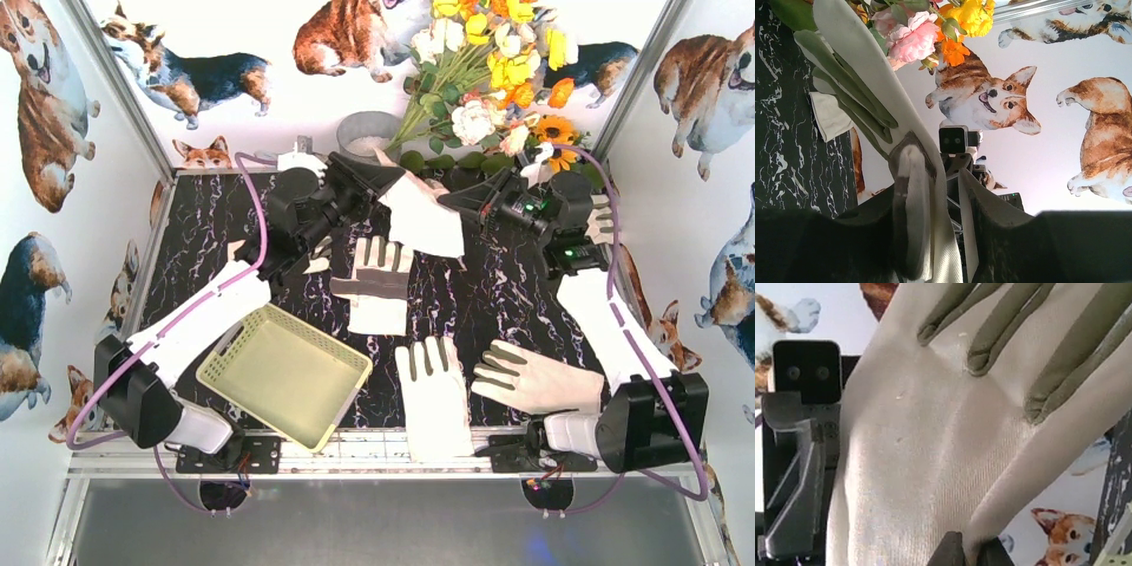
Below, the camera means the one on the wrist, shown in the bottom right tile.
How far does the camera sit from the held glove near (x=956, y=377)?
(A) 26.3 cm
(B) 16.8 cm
B
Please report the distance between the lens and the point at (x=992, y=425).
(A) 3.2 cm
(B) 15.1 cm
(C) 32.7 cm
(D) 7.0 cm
B
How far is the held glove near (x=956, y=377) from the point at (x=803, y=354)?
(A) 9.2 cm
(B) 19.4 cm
B
